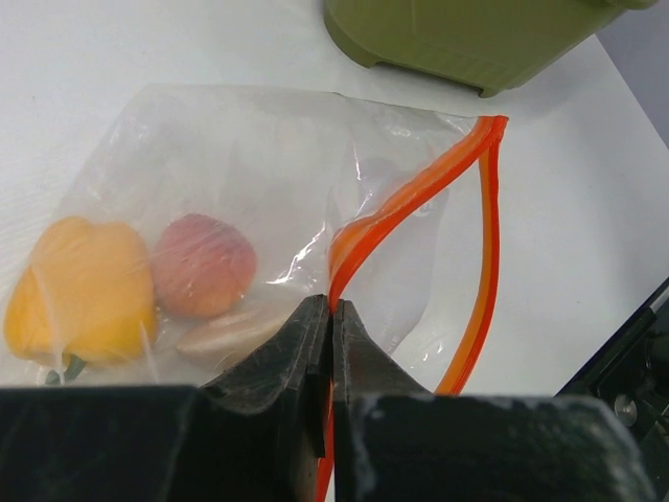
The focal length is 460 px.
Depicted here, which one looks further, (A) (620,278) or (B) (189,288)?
(A) (620,278)

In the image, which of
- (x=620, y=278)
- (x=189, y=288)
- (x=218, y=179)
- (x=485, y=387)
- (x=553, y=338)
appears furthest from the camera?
(x=620, y=278)

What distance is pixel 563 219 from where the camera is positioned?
48.4 centimetres

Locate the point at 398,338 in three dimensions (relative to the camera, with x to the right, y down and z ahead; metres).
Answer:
(0.052, 0.071, 0.365)

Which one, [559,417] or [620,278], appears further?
[620,278]

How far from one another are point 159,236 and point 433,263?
228 mm

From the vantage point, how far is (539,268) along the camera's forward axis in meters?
0.451

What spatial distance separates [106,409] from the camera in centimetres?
3.3

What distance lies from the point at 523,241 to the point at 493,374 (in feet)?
0.467

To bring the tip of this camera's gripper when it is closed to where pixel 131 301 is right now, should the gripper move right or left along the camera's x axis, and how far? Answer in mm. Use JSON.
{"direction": "left", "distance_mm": 123}

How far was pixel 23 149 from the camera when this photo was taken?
309mm

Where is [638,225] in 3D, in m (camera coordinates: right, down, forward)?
(0.364, -0.031, 0.530)

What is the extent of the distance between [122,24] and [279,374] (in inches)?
14.78

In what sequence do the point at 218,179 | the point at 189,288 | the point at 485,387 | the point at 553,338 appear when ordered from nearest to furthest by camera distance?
the point at 189,288 → the point at 218,179 → the point at 485,387 → the point at 553,338

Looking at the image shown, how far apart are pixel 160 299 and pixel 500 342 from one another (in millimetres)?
291

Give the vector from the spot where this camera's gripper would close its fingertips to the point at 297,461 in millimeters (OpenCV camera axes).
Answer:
(-6, 17, -74)

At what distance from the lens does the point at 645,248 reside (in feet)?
1.717

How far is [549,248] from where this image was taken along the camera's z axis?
0.463 meters

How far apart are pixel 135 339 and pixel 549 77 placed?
537 mm

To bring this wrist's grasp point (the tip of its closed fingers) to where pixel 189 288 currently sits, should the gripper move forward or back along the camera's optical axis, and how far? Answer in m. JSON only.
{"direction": "forward", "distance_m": 0.147}

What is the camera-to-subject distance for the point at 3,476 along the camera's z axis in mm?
31

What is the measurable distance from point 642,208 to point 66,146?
0.607 metres

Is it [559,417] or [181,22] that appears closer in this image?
[559,417]

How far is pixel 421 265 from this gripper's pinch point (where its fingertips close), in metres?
0.261

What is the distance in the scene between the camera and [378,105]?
0.428 m

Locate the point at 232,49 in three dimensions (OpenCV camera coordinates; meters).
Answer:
(-0.087, -0.172, 0.391)

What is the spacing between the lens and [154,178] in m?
0.336
